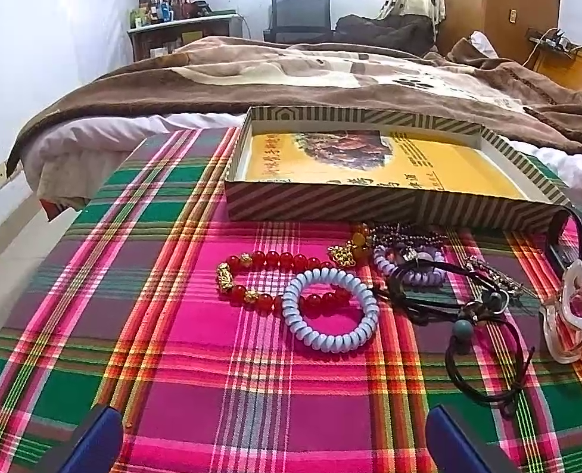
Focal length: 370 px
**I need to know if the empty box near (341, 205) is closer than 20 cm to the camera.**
No

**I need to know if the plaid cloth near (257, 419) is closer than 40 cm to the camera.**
Yes

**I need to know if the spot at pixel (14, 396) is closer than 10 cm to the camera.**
No

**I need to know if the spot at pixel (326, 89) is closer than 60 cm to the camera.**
No

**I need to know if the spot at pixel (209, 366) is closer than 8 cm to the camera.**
No

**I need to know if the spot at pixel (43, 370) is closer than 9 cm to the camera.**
No

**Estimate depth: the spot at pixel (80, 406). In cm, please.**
15.2 cm

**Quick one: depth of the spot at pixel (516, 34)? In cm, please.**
165.4 cm

